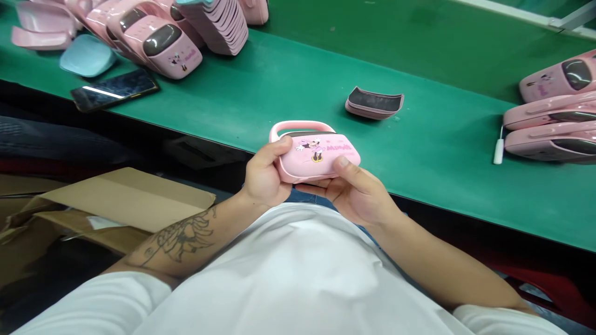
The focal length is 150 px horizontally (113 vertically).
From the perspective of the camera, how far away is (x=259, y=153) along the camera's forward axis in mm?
164

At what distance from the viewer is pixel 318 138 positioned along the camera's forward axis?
180 mm

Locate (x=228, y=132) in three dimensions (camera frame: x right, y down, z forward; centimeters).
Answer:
(-14.8, -10.1, 31.4)

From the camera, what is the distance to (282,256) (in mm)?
173

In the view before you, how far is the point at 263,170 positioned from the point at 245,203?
0.062 m

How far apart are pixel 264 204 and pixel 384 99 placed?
36.6cm

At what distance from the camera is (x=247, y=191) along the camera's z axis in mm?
176

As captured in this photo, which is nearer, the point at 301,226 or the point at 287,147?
the point at 287,147

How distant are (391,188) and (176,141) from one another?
0.880 m

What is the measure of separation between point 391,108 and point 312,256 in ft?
1.254

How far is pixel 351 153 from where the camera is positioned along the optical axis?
0.182m

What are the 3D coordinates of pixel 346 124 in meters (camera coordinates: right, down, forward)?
(0.111, -0.131, 0.336)

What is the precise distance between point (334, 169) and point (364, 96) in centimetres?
27.7

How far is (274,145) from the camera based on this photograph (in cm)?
16.1

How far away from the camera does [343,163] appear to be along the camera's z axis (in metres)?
0.159

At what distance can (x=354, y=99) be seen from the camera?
0.305m

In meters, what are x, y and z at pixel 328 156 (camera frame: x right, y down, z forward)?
(0.036, -0.018, 0.170)

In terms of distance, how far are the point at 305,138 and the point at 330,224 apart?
0.688ft

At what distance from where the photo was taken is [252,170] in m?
0.168
